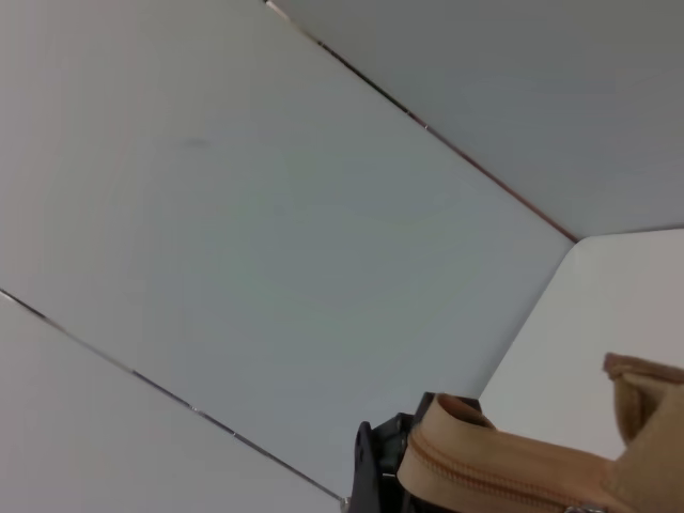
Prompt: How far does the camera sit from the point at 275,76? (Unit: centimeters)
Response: 68.1 cm.

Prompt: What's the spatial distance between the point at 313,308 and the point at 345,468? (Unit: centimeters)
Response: 18.2 cm.

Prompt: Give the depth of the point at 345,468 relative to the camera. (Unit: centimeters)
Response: 71.6 cm.

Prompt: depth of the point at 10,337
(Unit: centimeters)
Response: 63.3 cm.

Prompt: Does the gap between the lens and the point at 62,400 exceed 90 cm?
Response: No.

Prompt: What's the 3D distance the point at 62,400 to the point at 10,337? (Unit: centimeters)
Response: 7.9 cm.

